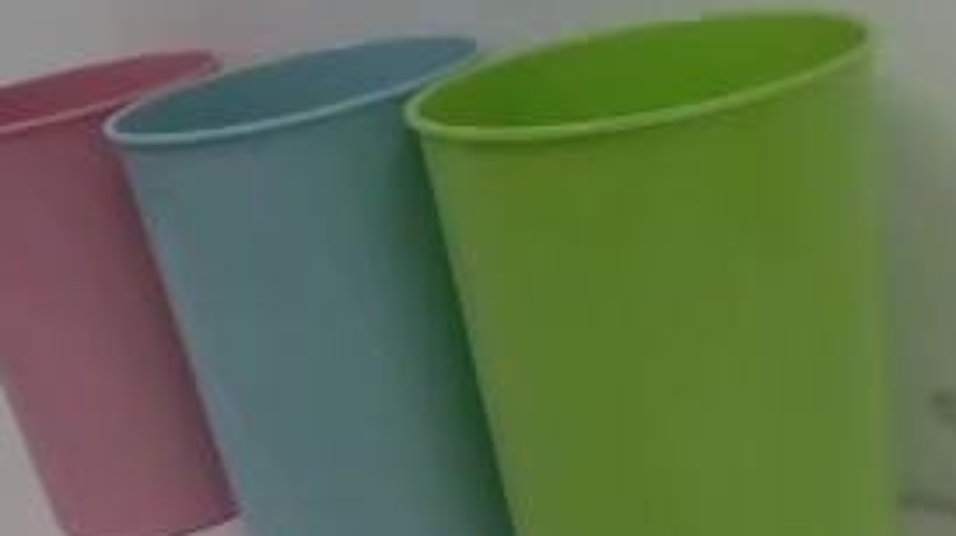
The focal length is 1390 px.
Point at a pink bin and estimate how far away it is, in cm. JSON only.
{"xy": [40, 222], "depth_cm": 63.9}
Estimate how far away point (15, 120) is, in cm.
75.6
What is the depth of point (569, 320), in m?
0.453
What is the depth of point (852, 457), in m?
0.483
